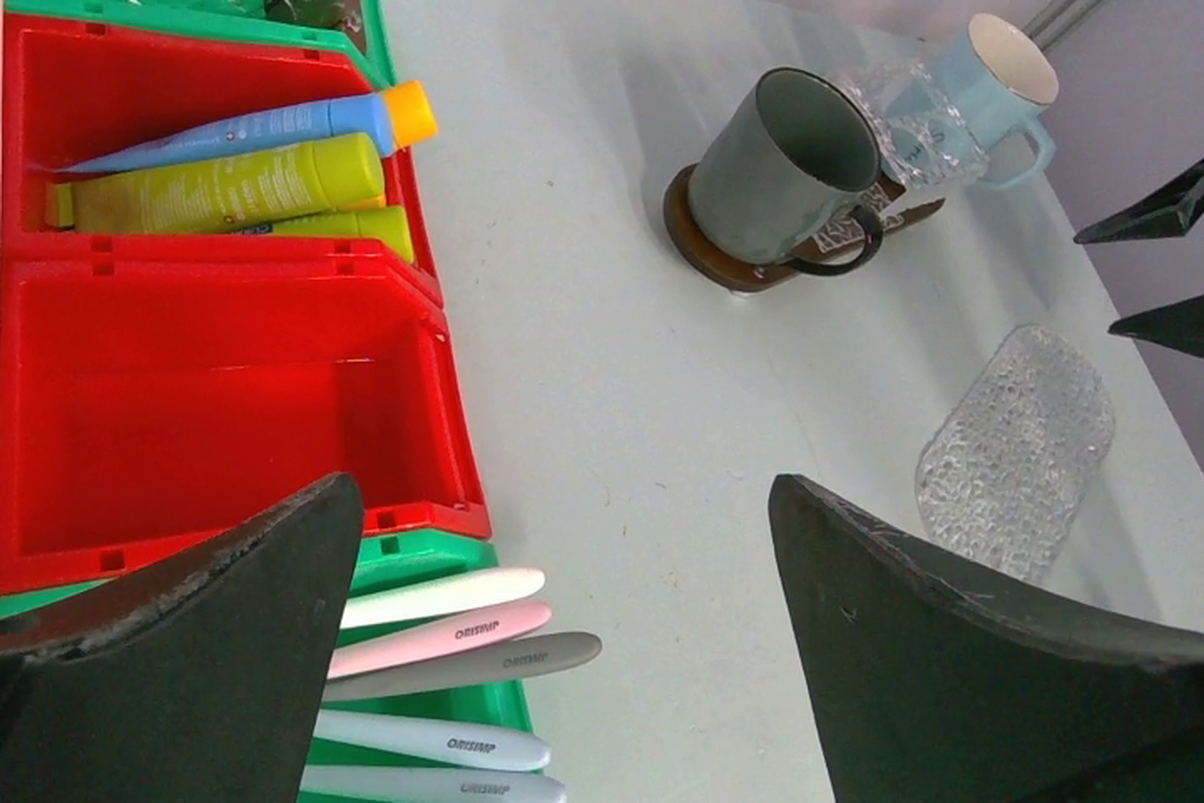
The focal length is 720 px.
the dark mug at (785, 174) camera depth - 40.1 cm
the dark mug at (785, 174) est. width - 11.4 cm
Euclidean distance the pale blue mug at (990, 71) to the dark mug at (785, 174) - 22.8 cm
